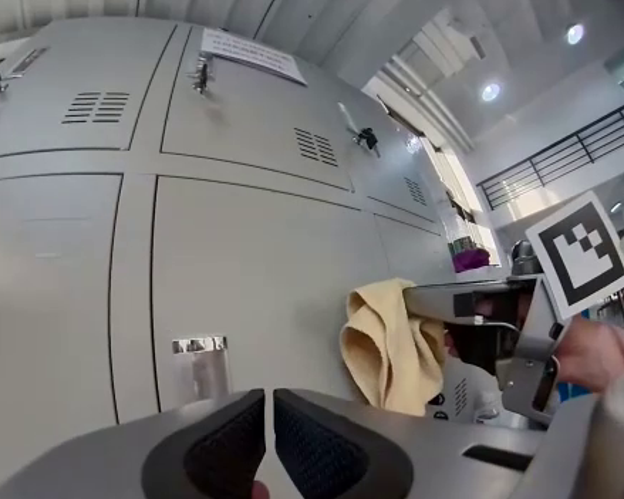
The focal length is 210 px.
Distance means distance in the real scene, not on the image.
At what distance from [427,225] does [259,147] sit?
1.244ft

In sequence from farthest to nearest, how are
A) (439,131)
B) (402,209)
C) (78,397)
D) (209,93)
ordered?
(439,131)
(402,209)
(209,93)
(78,397)

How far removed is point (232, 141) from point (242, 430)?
0.863 ft

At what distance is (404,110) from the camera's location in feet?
14.80

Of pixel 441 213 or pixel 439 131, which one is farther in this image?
pixel 439 131

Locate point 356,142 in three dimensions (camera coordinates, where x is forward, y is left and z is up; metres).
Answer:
(0.405, -0.087, 0.202)

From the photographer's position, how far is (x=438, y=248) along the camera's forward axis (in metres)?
0.46

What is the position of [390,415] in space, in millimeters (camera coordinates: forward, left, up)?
(68, -34, -62)

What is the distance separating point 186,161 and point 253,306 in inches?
6.08

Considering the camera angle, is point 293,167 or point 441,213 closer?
point 293,167

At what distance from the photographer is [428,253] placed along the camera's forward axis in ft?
1.35

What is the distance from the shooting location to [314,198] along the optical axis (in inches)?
10.46

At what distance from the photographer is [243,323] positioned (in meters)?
0.16

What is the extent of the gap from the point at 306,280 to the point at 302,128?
0.24 meters

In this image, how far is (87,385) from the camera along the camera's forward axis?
0.238 ft

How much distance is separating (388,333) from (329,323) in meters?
0.06

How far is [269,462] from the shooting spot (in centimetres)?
12.1

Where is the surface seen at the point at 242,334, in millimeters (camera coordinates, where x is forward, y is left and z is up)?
(153, 54, -67)

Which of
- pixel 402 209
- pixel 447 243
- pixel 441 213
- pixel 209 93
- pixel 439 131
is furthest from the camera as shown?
pixel 439 131

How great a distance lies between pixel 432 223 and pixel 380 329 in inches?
15.68

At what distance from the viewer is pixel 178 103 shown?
0.20 meters

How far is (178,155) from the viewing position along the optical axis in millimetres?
180

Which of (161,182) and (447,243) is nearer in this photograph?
(161,182)
